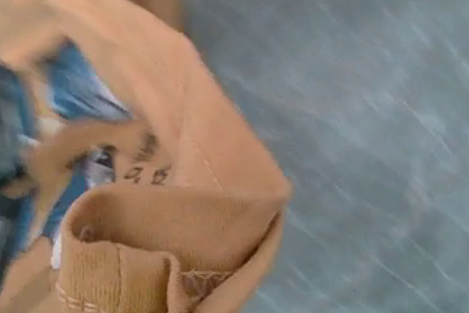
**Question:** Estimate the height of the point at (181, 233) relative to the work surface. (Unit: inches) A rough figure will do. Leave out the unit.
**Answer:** 7

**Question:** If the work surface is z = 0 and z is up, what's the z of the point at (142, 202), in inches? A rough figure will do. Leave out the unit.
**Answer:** 7

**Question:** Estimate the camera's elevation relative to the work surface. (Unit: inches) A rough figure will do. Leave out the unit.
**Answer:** 11

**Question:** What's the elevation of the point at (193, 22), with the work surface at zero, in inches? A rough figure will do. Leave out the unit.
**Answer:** 0

